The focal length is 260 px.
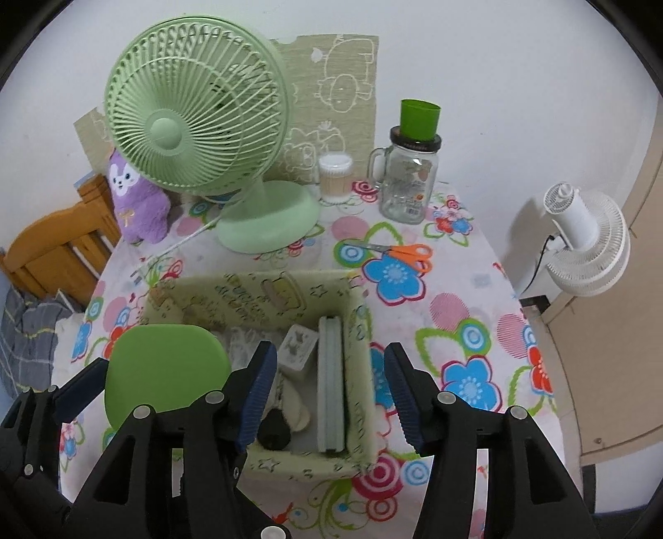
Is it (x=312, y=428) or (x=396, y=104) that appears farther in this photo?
(x=396, y=104)

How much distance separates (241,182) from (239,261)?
4.96 inches

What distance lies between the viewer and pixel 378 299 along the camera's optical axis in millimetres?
302

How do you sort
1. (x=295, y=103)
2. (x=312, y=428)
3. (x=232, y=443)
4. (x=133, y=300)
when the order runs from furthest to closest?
(x=295, y=103)
(x=133, y=300)
(x=312, y=428)
(x=232, y=443)

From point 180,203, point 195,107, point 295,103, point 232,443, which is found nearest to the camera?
point 232,443

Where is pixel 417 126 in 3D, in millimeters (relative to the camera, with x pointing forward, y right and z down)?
(261, 109, -197)

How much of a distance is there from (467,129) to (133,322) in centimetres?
66.9

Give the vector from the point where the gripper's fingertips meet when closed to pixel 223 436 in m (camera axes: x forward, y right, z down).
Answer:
(-0.068, -0.032, 0.008)

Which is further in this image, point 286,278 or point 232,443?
point 286,278

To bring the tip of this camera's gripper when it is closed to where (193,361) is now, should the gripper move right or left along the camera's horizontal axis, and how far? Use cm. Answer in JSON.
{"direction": "left", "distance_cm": 7.2}

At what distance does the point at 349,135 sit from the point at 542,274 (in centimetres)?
103.9

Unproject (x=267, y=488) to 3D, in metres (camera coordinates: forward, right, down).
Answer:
(0.179, -0.059, 0.193)

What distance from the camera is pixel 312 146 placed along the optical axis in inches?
16.09

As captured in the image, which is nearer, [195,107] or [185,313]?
[195,107]

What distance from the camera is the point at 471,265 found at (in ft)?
1.074

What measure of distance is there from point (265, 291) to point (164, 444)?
16.4cm

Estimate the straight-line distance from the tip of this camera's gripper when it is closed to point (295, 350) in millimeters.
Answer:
90

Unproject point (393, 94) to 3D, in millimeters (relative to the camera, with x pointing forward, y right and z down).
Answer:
(333, 107, -319)

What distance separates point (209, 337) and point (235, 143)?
169 millimetres

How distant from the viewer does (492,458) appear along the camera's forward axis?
0.052 m

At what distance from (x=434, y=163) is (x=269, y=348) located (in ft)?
1.035

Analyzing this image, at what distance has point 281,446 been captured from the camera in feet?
0.606

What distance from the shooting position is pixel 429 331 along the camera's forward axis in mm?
273

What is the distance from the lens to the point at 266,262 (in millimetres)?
344

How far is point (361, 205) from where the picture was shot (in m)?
0.413

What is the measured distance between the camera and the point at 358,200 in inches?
16.54

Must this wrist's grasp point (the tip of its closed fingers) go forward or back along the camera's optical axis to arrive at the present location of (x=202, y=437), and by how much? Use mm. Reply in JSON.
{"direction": "back", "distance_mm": 73}
